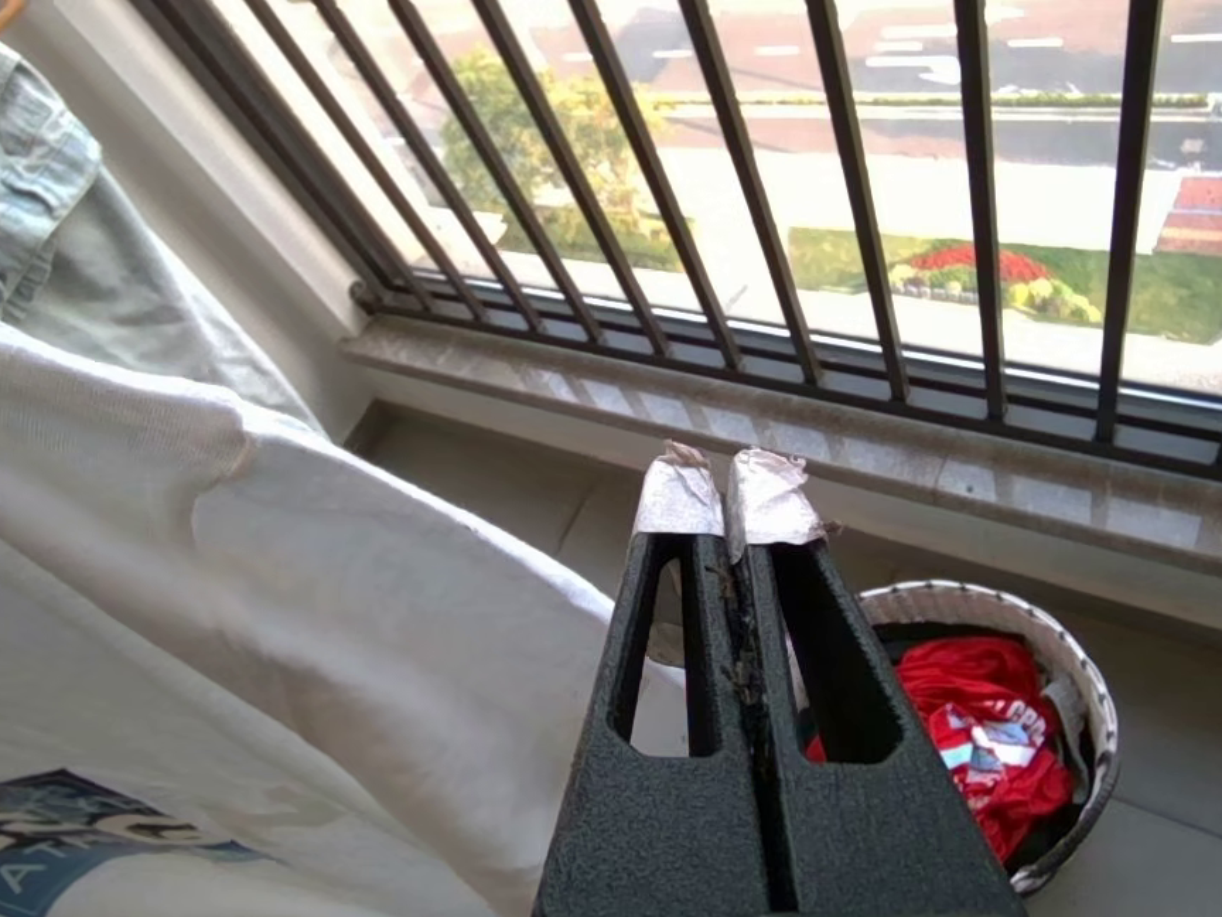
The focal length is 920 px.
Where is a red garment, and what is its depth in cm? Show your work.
Location: (968, 677)
Opposite edges: (949, 639), (1045, 815)
Span in pixels = √((1045 - 949)² + (815 - 639)²) = 200 px
Physical span ≈ 21.3 cm
Distance = focal length · physical span / span in pixels = 920 · 21.3 / 200 = 98.0 cm
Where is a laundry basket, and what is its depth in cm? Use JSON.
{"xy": [949, 603], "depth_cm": 106.5}
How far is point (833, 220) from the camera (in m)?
1.124
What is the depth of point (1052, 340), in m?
1.127
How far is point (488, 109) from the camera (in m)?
1.279
